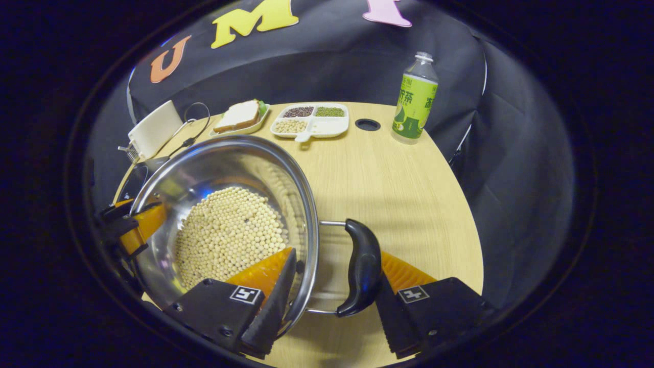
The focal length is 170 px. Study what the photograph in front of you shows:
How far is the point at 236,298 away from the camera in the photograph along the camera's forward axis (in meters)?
0.052

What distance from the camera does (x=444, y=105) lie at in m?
0.456

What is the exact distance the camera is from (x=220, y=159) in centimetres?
18.6

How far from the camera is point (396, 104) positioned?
0.522 meters

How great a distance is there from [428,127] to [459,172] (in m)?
0.339

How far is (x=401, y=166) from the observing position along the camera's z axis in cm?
25.2

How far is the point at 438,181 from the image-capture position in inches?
9.02

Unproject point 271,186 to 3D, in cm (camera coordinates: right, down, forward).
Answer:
(-6.5, -0.2, 18.0)

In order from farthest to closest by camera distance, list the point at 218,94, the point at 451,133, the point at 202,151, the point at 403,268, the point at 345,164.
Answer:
the point at 451,133
the point at 218,94
the point at 345,164
the point at 202,151
the point at 403,268

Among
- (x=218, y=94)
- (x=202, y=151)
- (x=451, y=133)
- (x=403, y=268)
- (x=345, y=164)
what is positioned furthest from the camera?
(x=451, y=133)

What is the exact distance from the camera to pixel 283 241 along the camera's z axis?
0.163 m

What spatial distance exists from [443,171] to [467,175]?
0.568 m

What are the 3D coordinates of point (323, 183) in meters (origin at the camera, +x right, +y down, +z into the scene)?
(-0.007, -0.007, 0.233)

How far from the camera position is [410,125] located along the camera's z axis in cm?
25.6

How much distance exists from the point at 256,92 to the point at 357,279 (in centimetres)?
68.5

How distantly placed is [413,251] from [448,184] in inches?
6.02

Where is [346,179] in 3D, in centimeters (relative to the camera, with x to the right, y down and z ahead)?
(2.7, -1.4, 23.6)

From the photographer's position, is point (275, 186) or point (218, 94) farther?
point (218, 94)

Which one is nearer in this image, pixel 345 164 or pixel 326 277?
pixel 326 277

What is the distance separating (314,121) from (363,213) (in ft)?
0.800

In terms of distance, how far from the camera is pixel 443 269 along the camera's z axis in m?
0.140

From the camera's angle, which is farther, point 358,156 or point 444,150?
point 444,150

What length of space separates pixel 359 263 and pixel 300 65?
625 mm
